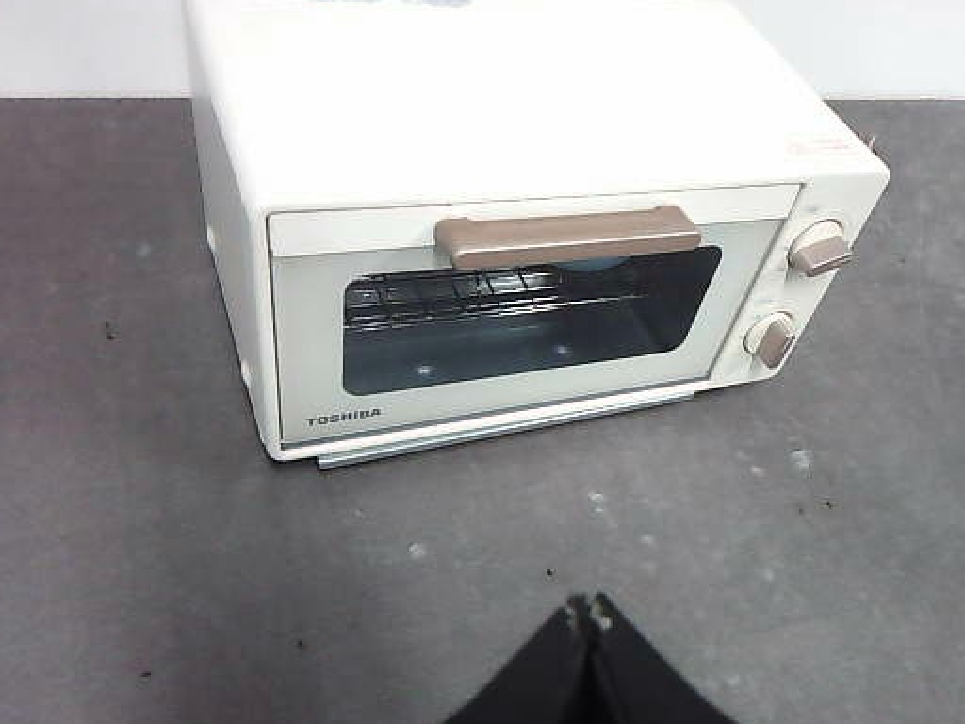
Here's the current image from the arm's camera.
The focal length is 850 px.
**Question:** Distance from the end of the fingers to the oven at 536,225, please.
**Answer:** 33 centimetres

